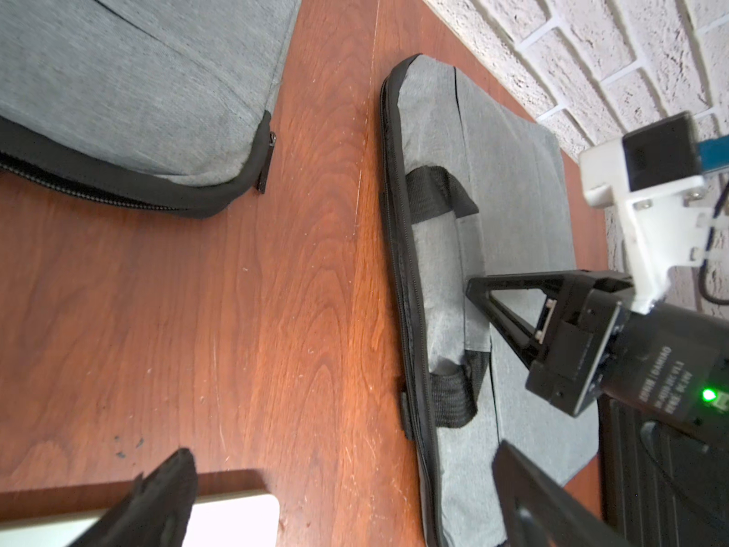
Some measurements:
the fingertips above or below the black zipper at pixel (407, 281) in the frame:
below
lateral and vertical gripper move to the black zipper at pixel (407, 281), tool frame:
right 4.5 cm; down 2.3 cm
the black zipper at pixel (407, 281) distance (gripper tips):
15.9 cm
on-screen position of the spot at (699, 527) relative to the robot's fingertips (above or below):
below
